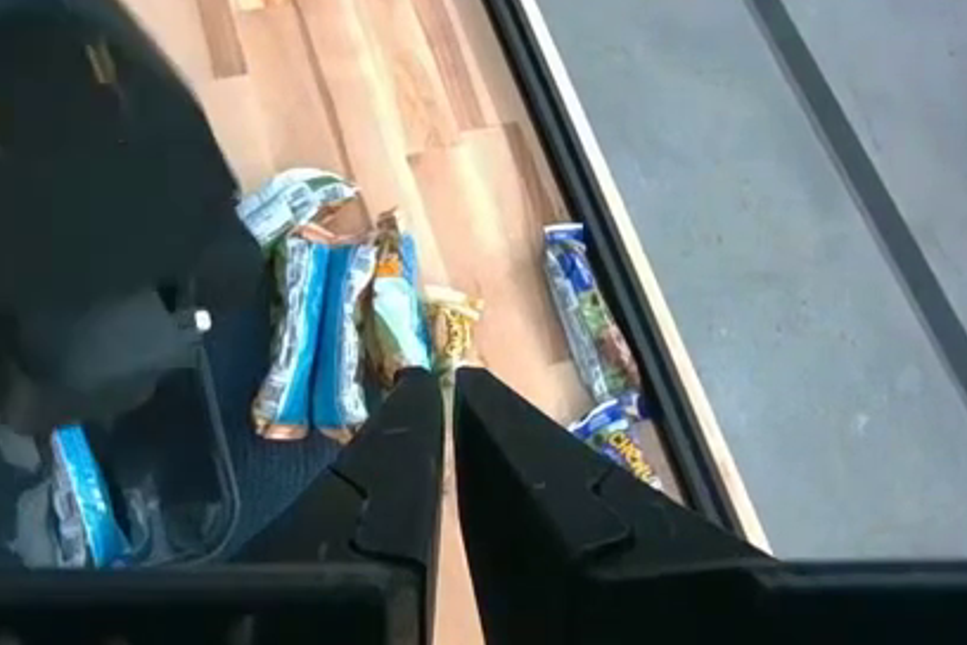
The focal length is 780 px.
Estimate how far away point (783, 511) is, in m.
1.35
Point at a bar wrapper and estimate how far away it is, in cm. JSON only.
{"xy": [280, 409], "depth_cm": 42.9}
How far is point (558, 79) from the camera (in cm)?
56.4
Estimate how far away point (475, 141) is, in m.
0.54
